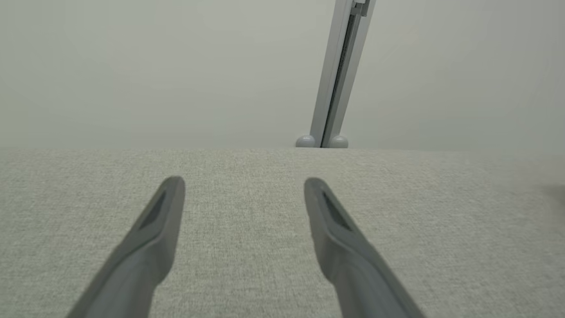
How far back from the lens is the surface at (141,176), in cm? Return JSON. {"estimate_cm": 26.4}
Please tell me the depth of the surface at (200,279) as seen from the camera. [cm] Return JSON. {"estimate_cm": 17.3}
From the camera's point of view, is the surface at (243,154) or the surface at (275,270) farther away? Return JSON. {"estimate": "surface at (243,154)"}
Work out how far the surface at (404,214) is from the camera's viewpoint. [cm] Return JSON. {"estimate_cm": 24.9}
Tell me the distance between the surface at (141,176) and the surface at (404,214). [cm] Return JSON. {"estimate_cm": 21.6}
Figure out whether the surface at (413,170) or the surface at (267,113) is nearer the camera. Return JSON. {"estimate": "surface at (413,170)"}
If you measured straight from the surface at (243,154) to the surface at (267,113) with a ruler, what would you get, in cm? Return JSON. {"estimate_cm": 31.5}
